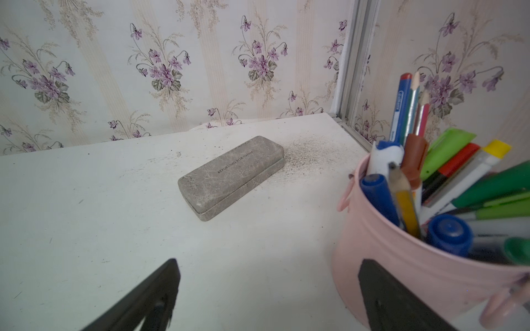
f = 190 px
> To grab the grey block near (221, 181), do I steer left or right?
a) left
b) right
a
> How far ahead, along the approach direction, is the grey block near (221, 181) from the gripper fingers?
a) 16 centimeters
b) 8 centimeters
a
